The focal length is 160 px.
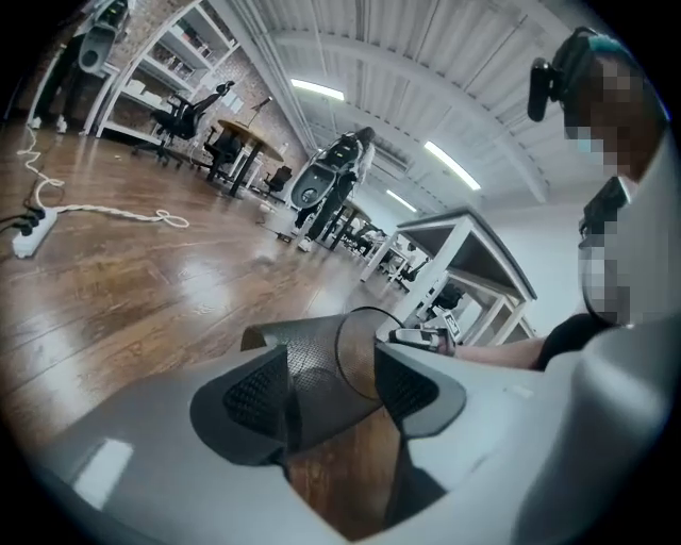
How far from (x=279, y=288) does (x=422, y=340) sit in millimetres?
527

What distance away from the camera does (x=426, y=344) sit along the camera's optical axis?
26.1cm

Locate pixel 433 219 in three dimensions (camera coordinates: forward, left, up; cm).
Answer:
(83.8, -56.5, 29.3)

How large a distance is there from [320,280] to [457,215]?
0.809 meters

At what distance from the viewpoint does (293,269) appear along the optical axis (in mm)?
868

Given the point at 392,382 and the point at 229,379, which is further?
the point at 392,382

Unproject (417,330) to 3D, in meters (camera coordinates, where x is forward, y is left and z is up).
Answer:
(0.274, -0.152, -0.115)

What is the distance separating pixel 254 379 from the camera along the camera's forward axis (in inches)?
2.86

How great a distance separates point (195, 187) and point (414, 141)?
12.317ft

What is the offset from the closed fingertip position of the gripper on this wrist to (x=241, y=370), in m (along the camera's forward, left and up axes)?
(-0.042, 0.058, 0.001)

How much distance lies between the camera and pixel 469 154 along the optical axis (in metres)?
1.962

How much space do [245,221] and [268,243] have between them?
318mm

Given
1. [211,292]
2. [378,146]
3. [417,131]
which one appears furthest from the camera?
[378,146]

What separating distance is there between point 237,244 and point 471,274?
5.572 ft

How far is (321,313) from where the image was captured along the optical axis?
0.653 meters

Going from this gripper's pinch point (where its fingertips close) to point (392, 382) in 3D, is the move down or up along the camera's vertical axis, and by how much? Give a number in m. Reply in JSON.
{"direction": "down", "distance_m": 0.021}

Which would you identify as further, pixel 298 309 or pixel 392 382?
pixel 298 309

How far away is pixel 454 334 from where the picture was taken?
0.290 metres

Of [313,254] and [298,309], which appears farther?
[313,254]

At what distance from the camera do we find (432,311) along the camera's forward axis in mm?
2376

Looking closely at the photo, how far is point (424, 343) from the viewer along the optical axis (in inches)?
10.29

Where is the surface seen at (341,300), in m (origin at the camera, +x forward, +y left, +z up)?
(0.896, -0.022, -0.175)

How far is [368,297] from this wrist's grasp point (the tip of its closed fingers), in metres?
1.219

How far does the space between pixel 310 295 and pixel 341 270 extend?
33.33 inches

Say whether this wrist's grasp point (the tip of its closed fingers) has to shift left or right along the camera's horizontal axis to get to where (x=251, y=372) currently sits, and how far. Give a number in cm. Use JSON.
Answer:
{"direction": "left", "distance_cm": 5.3}

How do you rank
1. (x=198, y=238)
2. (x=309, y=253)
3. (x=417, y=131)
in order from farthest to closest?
(x=417, y=131)
(x=309, y=253)
(x=198, y=238)

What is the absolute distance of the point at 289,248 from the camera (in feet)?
3.894
